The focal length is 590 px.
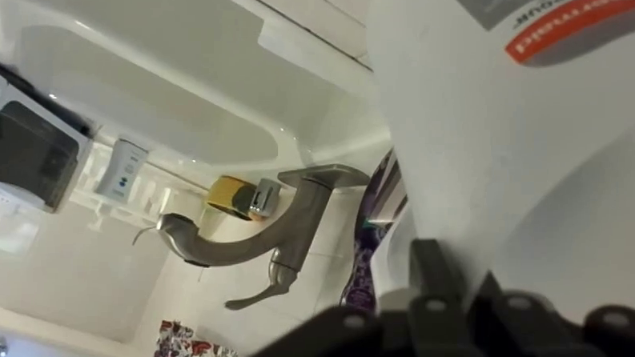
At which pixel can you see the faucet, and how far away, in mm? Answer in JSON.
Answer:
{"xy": [291, 232], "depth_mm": 873}

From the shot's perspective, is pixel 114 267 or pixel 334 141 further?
pixel 114 267

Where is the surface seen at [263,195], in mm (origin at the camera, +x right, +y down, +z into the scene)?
(-97, 31, 1059)

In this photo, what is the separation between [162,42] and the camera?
759 mm

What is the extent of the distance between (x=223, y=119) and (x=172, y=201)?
44.9 centimetres

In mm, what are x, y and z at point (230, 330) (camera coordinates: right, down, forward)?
(-182, 321, 1229)

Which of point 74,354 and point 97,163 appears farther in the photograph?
point 74,354

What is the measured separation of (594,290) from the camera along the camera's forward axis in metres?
0.191

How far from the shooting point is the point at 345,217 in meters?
0.957

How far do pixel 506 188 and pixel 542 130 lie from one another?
0.60 inches

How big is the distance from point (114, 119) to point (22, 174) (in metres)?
0.223

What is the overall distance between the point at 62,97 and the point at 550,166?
1.079 meters

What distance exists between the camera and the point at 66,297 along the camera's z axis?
185.1 cm

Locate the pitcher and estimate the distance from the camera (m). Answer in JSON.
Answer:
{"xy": [549, 106], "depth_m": 0.132}

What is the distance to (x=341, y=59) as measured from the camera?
0.500 metres

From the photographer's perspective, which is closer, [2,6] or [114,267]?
[2,6]

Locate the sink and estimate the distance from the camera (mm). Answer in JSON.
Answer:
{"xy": [150, 106], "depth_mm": 1055}

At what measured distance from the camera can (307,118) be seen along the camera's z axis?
0.839 meters

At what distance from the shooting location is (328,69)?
510 millimetres

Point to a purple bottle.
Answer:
(363,255)

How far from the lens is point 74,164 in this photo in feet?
3.980
